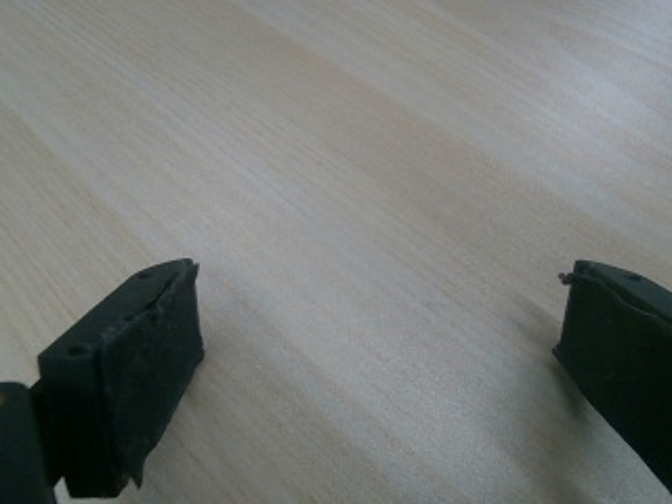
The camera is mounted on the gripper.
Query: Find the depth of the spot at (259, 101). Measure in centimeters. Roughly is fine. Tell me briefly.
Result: The z-distance from the camera to the spot at (259, 101) is 14 centimeters.
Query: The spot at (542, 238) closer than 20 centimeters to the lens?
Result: Yes
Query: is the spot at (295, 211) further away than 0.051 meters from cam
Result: Yes
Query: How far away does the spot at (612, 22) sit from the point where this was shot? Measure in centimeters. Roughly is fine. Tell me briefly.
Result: The distance from the camera to the spot at (612, 22) is 16 centimeters.
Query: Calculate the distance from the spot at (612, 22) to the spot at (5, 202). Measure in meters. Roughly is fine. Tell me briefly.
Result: The spot at (612, 22) and the spot at (5, 202) are 0.20 meters apart.
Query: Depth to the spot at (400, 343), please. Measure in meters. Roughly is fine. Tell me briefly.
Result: The distance from the camera to the spot at (400, 343) is 0.10 meters.
